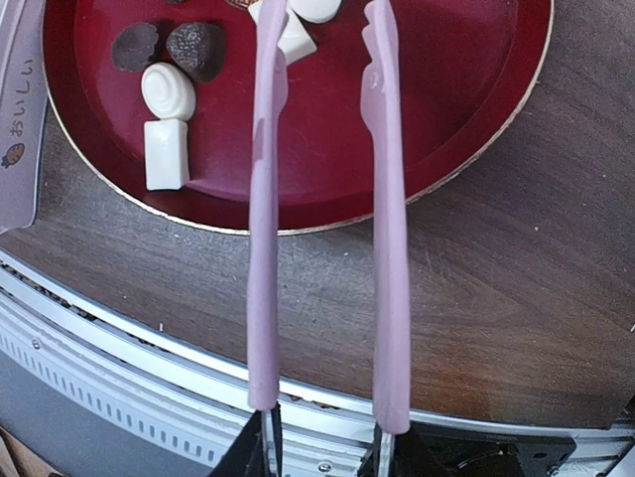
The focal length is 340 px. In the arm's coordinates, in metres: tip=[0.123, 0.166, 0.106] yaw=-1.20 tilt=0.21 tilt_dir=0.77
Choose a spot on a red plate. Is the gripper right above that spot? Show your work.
Red plate: pixel (472, 54)
Where the gripper would land: (340, 292)
Gap right in the picture ≈ 0.074 m
Gap up in the picture ≈ 0.133 m
Picture right, in the arm's axes = (cos(yaw), sin(yaw)) = (cos(-1.20), sin(-1.20)) = (0.362, -0.932)
Picture up, in the arm's axes = (-sin(yaw), cos(yaw)) = (0.932, 0.362)
Move = gap right * picture right + gap up * picture up = 0.074 * (0.362, -0.932) + 0.133 * (0.932, 0.362) = (0.151, -0.021) m
Goal = tip + move = (0.123, 0.166) + (0.151, -0.021) = (0.274, 0.145) m
Length of the move = sqrt(0.151^2 + (-0.021)^2) = 0.152 m
Lined up (within 0.02 m)? 0.152 >= 0.02, so no
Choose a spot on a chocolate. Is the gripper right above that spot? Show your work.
Chocolate: pixel (196, 45)
Where the gripper would land: (340, 292)
Gap right in the picture ≈ -0.067 m
Gap up in the picture ≈ 0.137 m
Picture right, in the arm's axes = (cos(yaw), sin(yaw)) = (cos(-1.20), sin(-1.20)) = (0.362, -0.932)
Picture up, in the arm's axes = (-sin(yaw), cos(yaw)) = (0.932, 0.362)
Move = gap right * picture right + gap up * picture up = -0.067 * (0.362, -0.932) + 0.137 * (0.932, 0.362) = (0.103, 0.112) m
Goal = tip + move = (0.123, 0.166) + (0.103, 0.112) = (0.226, 0.278) m
Length of the move = sqrt(0.103^2 + 0.112^2) = 0.152 m
Lined up (within 0.02 m)? 0.152 >= 0.02, so no
